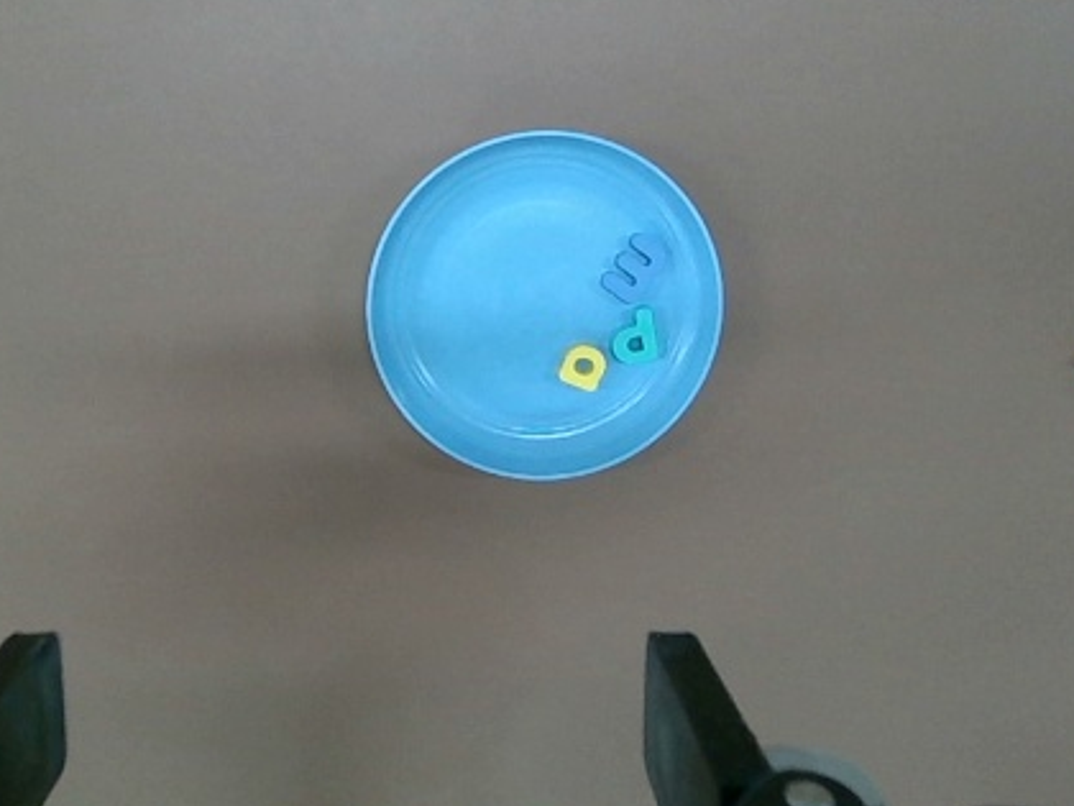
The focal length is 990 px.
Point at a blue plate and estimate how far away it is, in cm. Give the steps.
Pixel: (545, 292)
Edges: (420, 431), (671, 179)
Size in pixels = √((671 − 420)² + (431 − 179)²) = 356 px
Real size ≈ 19.8 cm
Depth = focal length × real size / size in pixels = 990 × 19.8 / 356 = 55.1 cm
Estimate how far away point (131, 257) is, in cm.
56.9
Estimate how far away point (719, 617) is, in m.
0.60
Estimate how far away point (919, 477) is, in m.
0.59
